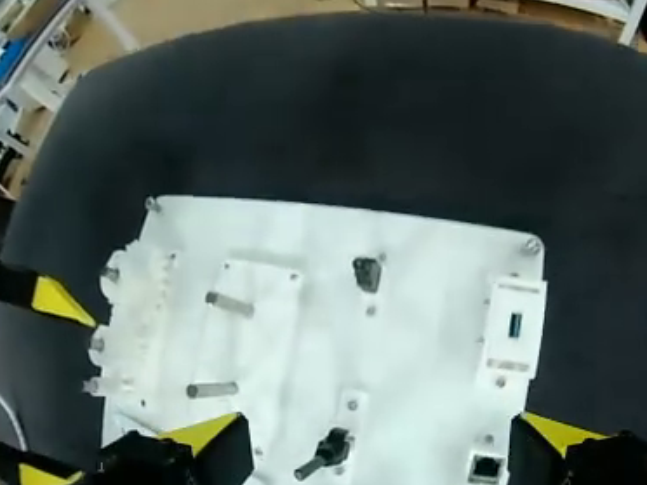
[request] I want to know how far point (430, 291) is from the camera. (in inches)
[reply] 7.7in
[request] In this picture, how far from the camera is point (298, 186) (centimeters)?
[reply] 25.5cm
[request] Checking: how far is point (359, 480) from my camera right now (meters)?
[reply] 0.173m
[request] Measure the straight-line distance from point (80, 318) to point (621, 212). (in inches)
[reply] 12.9in
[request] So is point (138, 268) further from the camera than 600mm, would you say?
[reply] No
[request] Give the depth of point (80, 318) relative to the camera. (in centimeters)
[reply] 16.9cm
